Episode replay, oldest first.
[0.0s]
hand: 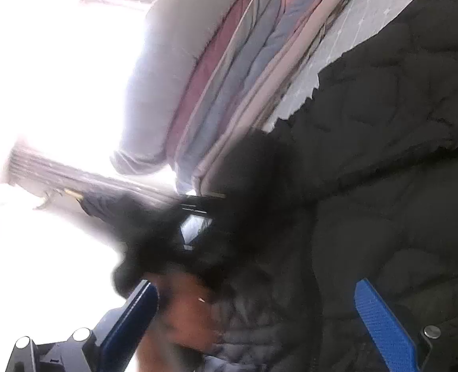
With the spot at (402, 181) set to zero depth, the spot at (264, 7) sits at 30.3 centimeters.
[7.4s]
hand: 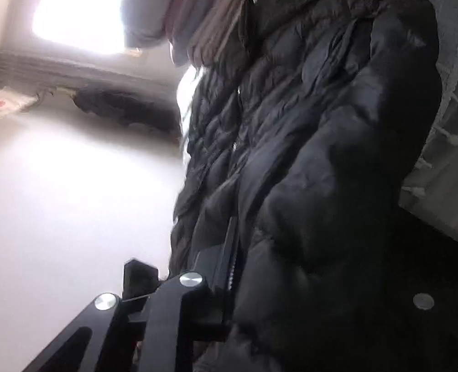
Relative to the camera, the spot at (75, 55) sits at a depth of 207.1 centimeters.
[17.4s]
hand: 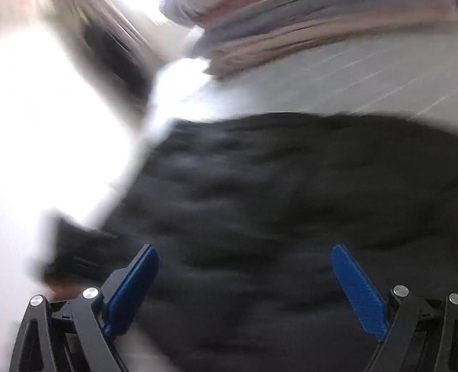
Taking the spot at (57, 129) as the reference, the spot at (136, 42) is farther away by 44.5 centimeters.
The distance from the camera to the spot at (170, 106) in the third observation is 83.7 centimeters.
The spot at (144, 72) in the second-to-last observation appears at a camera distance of 223.3 centimeters.
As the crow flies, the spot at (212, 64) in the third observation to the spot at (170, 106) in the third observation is 30.5 centimeters.
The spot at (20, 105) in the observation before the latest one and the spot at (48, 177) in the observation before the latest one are 93.5 centimeters apart.
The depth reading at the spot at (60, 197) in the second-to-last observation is 151.1 centimeters.
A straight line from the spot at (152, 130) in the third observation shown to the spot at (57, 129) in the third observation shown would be 93.1 centimeters long.
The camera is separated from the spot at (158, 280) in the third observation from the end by 22.7 centimeters.
